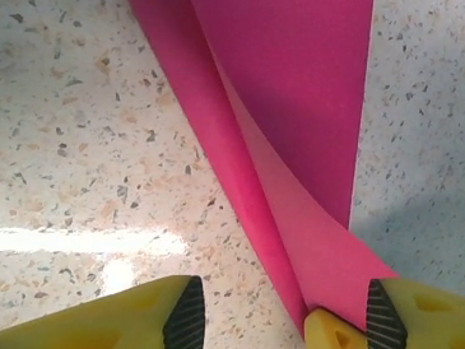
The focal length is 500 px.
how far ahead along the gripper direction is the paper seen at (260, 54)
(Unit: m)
Looks like 0.078 m.

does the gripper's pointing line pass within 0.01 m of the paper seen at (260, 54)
nope

